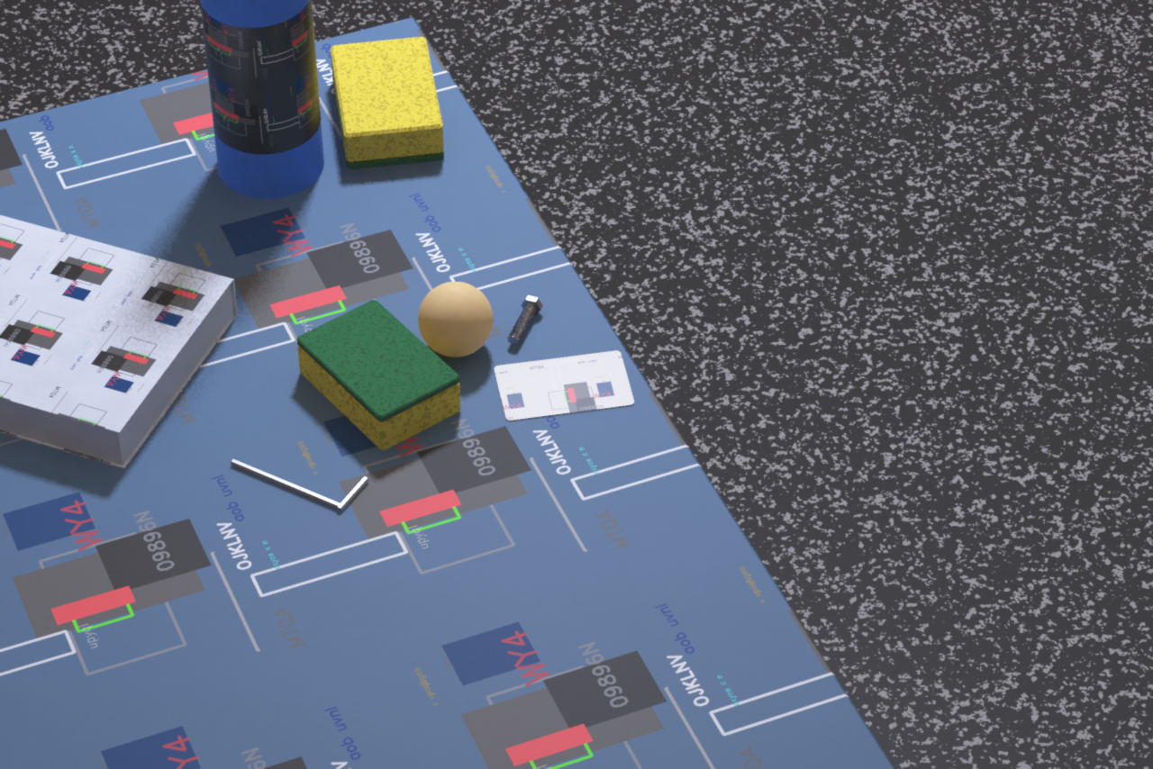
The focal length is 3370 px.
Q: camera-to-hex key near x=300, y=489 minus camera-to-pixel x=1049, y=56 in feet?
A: -4.5 feet
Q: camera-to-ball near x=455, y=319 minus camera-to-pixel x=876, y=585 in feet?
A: -2.5 feet
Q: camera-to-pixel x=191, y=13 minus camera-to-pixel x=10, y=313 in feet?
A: 4.5 feet
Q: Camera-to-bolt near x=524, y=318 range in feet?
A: 7.5 feet
